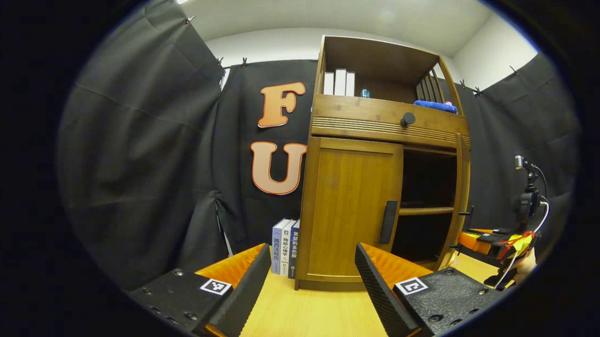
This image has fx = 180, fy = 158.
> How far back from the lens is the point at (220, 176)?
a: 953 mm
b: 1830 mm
a: 953 mm
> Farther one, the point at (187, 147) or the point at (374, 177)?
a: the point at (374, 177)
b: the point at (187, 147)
b: the point at (187, 147)
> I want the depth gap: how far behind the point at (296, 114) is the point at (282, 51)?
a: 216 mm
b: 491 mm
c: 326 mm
a: 216 mm
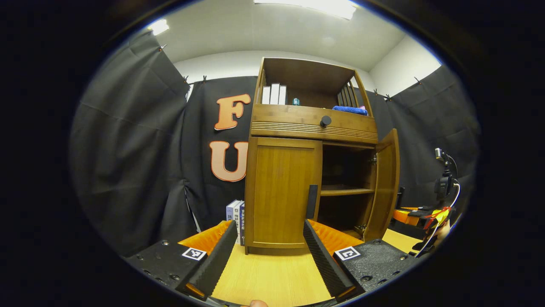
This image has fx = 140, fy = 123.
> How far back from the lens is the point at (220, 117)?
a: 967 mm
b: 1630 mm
a: 967 mm
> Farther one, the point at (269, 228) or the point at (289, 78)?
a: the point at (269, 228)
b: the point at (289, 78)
b: the point at (289, 78)
